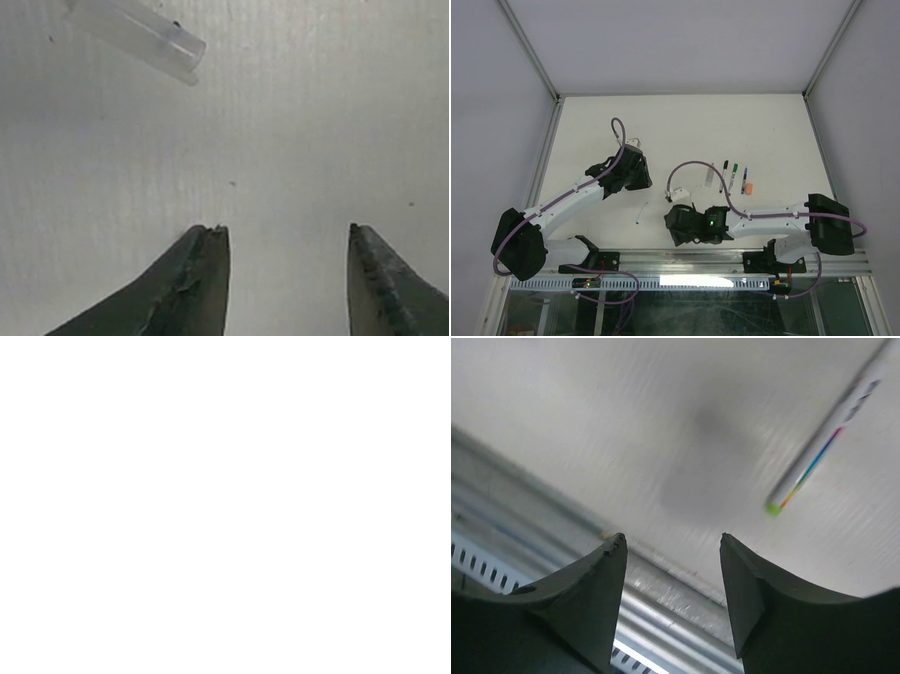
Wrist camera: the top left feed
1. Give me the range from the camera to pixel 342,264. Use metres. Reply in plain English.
The range from the camera to pixel 342,264 is 0.257 m.
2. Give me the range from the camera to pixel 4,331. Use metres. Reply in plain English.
The range from the camera to pixel 4,331 is 0.233 m.
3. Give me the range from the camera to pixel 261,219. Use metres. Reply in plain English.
The range from the camera to pixel 261,219 is 0.243 m.
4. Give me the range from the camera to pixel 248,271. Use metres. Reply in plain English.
The range from the camera to pixel 248,271 is 0.248 m.
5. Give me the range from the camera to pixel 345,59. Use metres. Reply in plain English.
The range from the camera to pixel 345,59 is 0.233 m.
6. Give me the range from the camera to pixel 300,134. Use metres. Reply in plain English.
The range from the camera to pixel 300,134 is 0.237 m.
